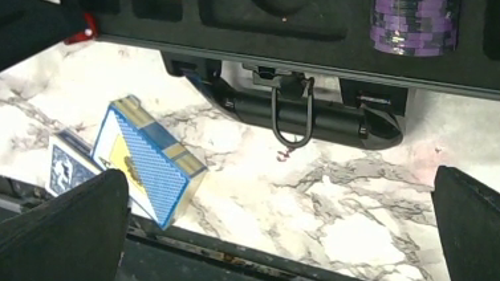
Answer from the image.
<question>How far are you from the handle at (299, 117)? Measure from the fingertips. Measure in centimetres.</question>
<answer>16.9 cm</answer>
